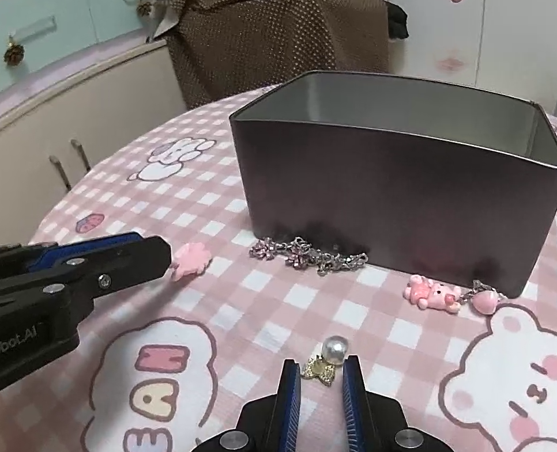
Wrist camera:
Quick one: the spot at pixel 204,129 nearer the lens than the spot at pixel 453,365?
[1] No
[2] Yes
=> [1]
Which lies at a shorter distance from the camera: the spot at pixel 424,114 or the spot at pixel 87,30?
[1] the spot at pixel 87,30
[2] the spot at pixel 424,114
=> [2]
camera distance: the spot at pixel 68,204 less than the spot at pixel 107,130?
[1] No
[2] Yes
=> [2]
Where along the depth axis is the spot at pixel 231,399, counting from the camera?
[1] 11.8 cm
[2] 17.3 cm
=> [1]
